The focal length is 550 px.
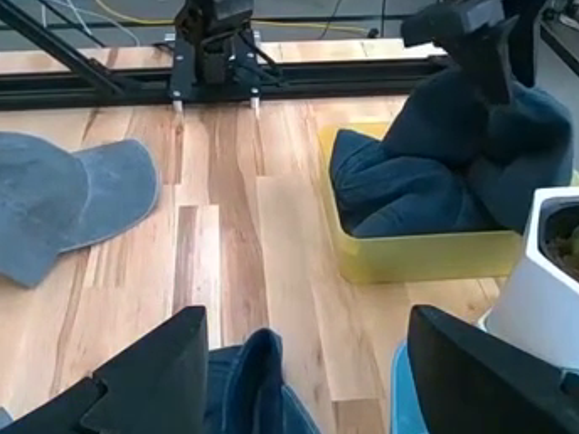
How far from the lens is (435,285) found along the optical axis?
53.0 cm

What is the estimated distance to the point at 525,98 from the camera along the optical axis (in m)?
0.457

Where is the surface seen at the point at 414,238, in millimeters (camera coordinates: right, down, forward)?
(111, 19, 493)

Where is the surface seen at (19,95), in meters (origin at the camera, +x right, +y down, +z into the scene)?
(-0.391, -0.176, 0.775)

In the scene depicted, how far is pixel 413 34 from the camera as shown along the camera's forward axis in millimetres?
399

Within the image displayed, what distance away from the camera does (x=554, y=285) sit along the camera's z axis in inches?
14.27

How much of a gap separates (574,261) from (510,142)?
13.0cm

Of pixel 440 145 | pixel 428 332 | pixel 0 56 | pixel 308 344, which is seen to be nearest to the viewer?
pixel 428 332

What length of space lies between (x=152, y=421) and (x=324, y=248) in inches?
19.72

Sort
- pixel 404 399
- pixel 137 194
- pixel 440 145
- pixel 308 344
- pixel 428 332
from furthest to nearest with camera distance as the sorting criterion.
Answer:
pixel 137 194 > pixel 440 145 > pixel 308 344 > pixel 404 399 > pixel 428 332

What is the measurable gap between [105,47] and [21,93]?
0.196m

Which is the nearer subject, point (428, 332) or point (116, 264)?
point (428, 332)

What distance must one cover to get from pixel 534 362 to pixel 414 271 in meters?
0.450

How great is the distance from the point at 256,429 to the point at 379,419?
0.100 metres

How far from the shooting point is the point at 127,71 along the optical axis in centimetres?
83.2

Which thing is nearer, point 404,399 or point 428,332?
point 428,332

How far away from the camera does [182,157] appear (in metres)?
0.688

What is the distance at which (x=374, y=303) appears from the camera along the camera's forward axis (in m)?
0.512

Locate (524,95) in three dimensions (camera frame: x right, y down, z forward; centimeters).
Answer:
(19.2, -10.0, 45.7)

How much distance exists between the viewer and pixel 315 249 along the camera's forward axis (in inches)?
22.17

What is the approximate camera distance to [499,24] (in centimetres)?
40.7

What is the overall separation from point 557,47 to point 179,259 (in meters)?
2.885

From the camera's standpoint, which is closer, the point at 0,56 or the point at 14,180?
the point at 14,180
